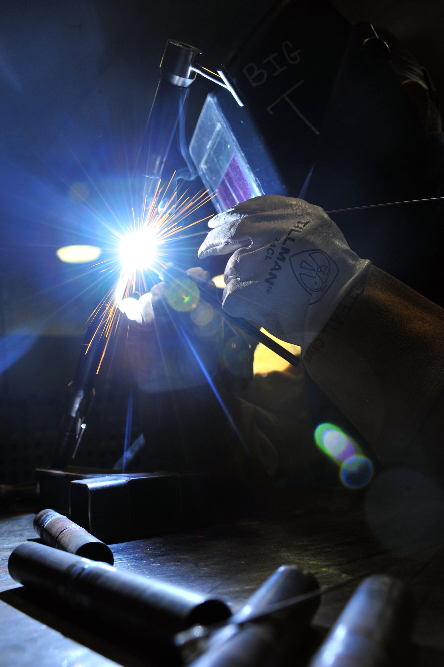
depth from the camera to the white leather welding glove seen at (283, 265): 479mm
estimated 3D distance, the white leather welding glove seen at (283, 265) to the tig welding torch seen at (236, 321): 86mm
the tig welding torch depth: 540mm
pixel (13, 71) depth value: 657mm
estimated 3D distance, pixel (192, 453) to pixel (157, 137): 326mm
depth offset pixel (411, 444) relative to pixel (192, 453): -132mm
